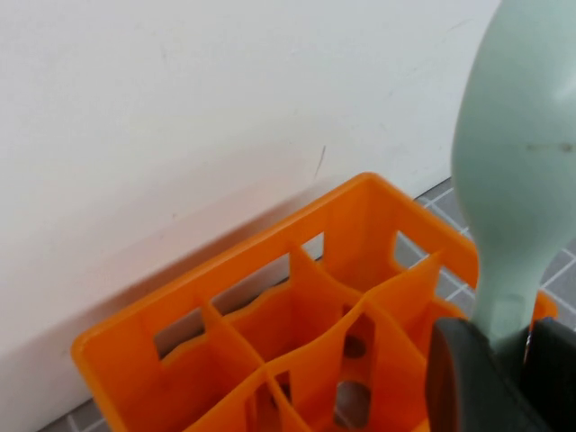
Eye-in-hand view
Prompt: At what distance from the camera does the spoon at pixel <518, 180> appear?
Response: About 99 millimetres from the camera.

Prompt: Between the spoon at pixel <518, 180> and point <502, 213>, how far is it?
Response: Roughly 7 millimetres in a straight line.

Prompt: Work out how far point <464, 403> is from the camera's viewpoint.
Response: Roughly 77 millimetres.

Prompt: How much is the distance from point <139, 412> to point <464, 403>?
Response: roughly 281 millimetres

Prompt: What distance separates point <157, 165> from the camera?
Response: Point <157, 165> sits about 320 millimetres away.

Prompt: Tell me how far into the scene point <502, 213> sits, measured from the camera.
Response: Looks like 103 millimetres.

